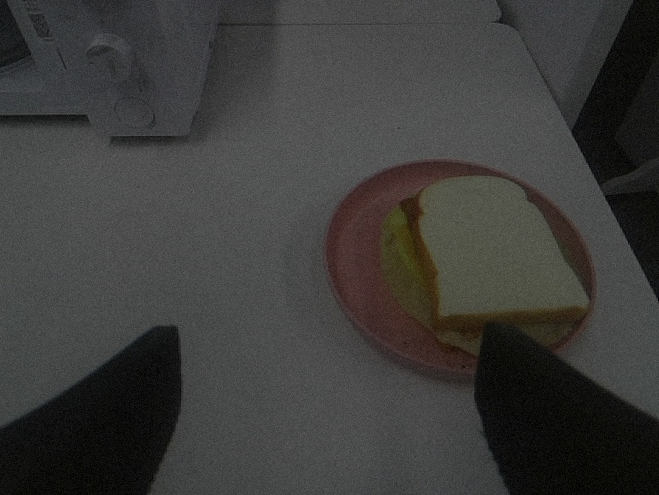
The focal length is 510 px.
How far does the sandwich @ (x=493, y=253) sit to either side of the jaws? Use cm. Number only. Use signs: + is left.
-12.5
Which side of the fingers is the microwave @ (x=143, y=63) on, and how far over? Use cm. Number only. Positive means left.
15.4
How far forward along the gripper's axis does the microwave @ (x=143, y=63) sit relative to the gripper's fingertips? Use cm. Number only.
37.5
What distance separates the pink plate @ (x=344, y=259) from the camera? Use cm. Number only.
42.8
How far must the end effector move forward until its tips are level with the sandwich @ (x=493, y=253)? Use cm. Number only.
24.3
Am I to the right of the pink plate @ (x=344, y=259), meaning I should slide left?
no
